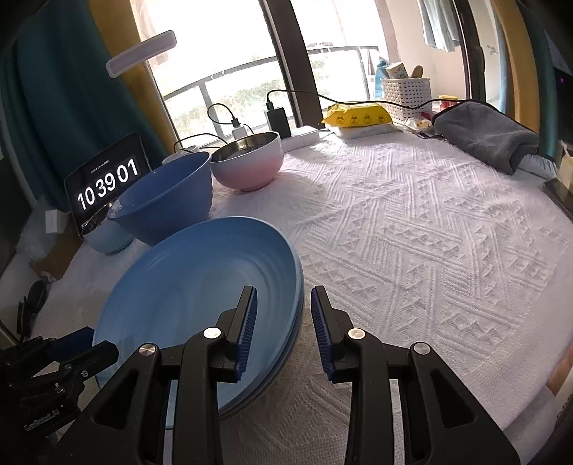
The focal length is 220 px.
Depth reading at point (x=355, y=137)? I need it in millimetres. Digits only.

407

Measure the straight-line distance from point (x=223, y=363) to point (x=355, y=137). I need it in millimetres. Digits only.

452

Quick one: depth of point (x=332, y=53)? I need it in millimetres. Digits only.

1535

What's the distance to point (x=223, y=363) from the camera position? I need it in millimetres. Digits only.

66

